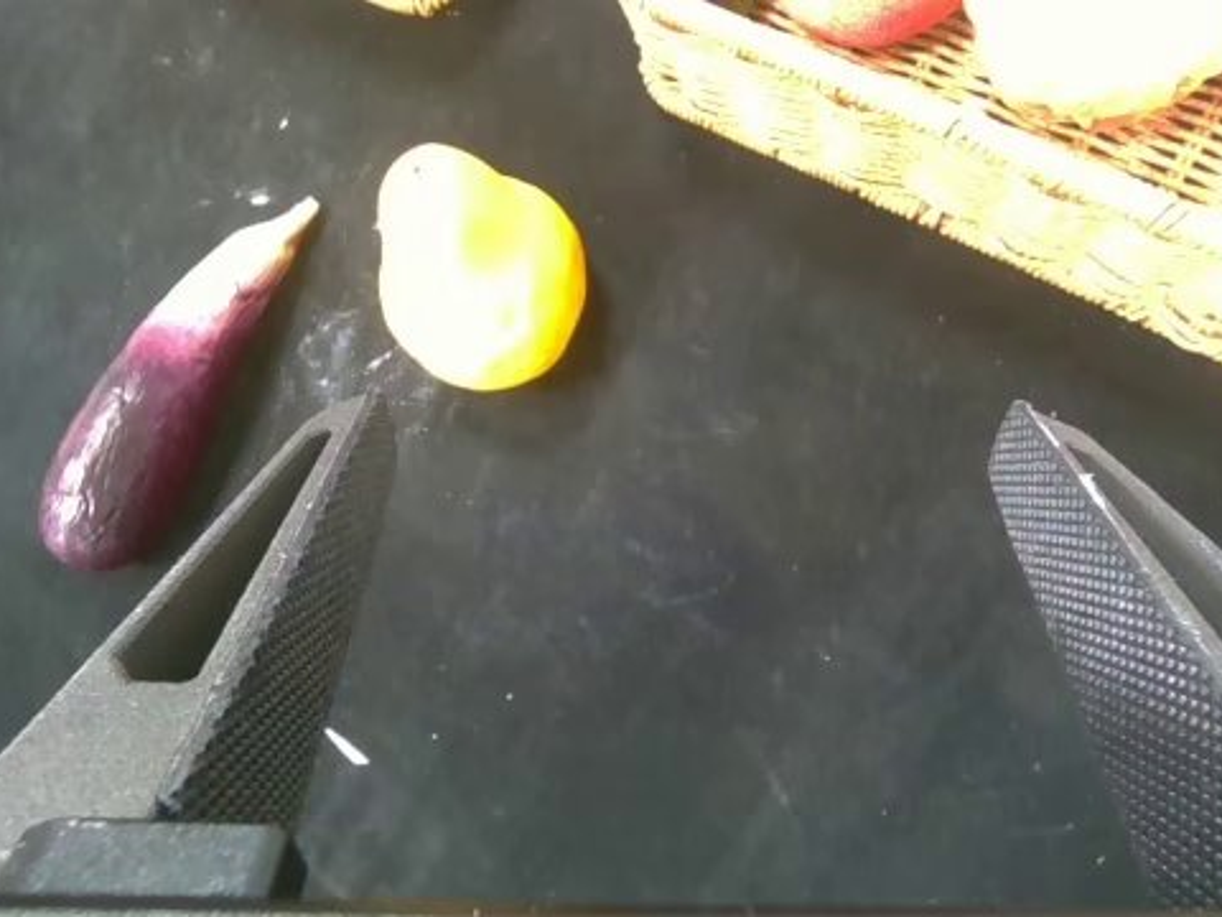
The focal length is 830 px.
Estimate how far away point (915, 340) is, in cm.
27.2
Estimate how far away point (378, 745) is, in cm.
30.5
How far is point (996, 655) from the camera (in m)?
0.251
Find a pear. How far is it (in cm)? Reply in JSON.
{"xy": [479, 268], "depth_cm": 26.0}
